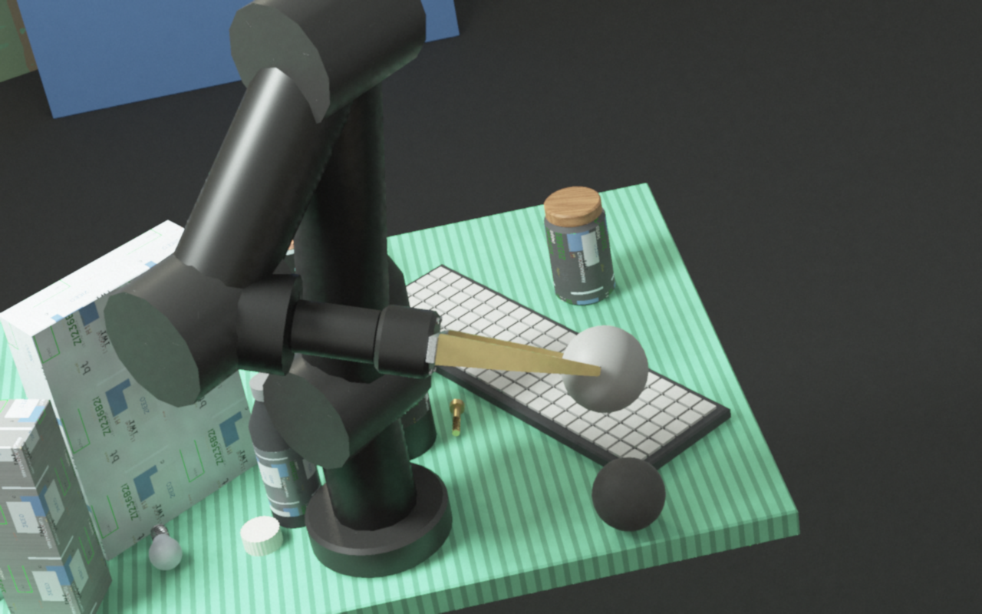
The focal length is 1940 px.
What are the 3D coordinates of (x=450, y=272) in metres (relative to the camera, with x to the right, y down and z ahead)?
(-0.044, -0.038, 2.139)

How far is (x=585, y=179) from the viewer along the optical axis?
366.4 cm

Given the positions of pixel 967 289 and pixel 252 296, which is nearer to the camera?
pixel 252 296

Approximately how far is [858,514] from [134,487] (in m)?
1.282

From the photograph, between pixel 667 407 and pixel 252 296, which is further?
pixel 667 407

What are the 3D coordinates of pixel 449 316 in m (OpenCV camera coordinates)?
(-0.044, 0.010, 2.062)

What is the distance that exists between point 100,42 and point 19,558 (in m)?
2.573

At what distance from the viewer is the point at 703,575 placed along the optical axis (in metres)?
2.714

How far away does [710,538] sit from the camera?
1750mm

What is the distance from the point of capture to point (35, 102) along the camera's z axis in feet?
14.100

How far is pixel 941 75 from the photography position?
3.789 meters

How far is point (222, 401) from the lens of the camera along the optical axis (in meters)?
1.867

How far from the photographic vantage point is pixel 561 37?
13.703 feet

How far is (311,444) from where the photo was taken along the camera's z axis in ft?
5.575

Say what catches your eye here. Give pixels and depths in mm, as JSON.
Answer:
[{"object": "cap", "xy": [261, 536], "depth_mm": 1804}, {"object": "box", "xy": [114, 417], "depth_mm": 1783}]

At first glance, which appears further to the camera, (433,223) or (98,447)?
(433,223)

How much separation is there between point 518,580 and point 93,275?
47.2 centimetres

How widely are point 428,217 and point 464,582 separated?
76.52 inches
